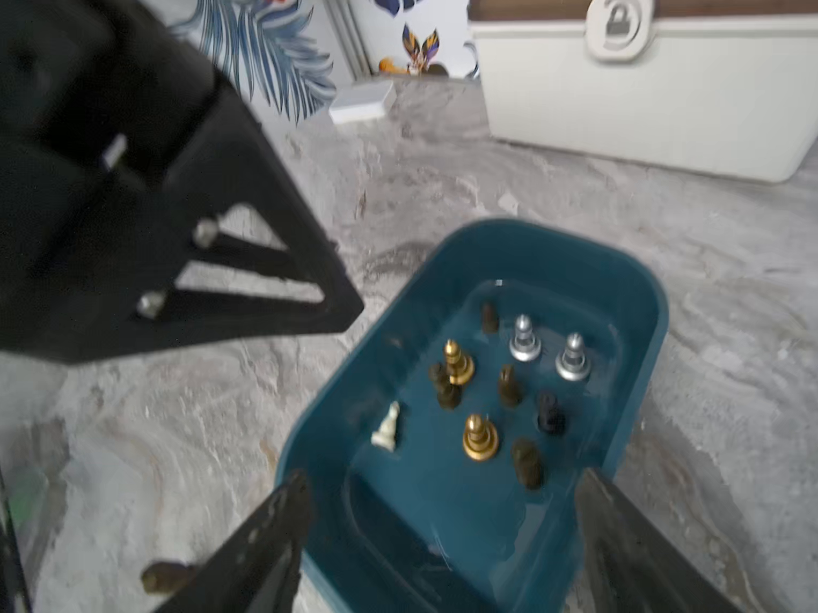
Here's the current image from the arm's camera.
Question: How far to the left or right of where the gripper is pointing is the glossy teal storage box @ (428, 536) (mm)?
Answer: left by 13

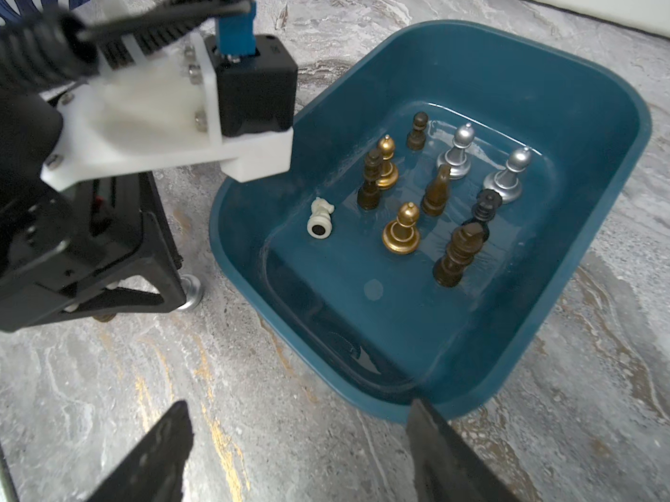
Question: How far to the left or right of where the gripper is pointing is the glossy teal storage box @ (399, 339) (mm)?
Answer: right by 58

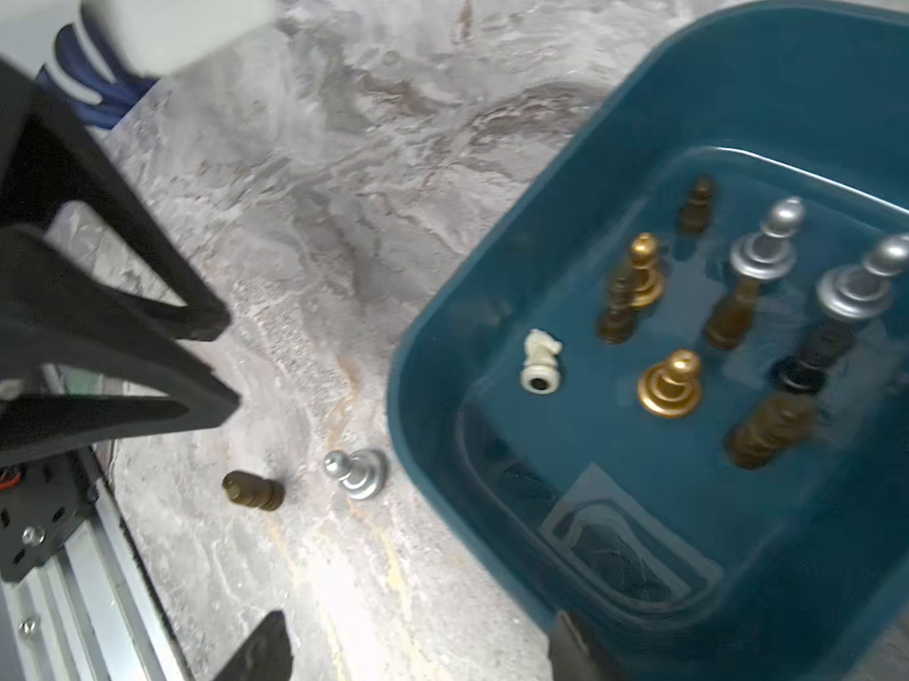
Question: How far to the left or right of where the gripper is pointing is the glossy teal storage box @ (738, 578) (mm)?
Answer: right by 124

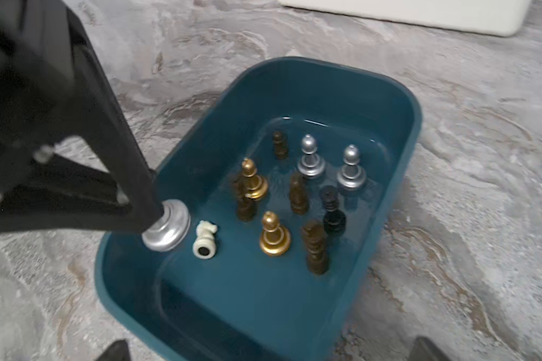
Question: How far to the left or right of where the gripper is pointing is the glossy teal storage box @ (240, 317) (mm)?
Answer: left by 25

